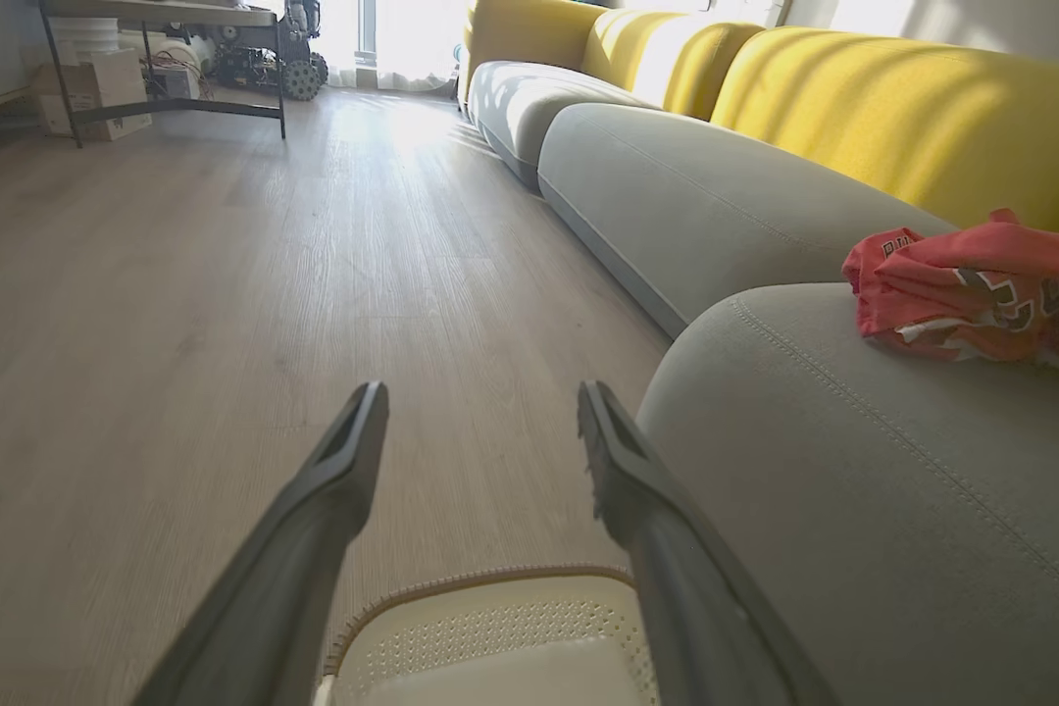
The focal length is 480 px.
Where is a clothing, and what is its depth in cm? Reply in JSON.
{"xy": [979, 293], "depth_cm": 38.7}
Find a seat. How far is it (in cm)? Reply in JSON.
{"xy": [851, 510], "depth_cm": 39.2}
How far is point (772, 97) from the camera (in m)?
1.44
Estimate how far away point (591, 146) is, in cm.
136.1
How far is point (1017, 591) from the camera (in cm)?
29.7
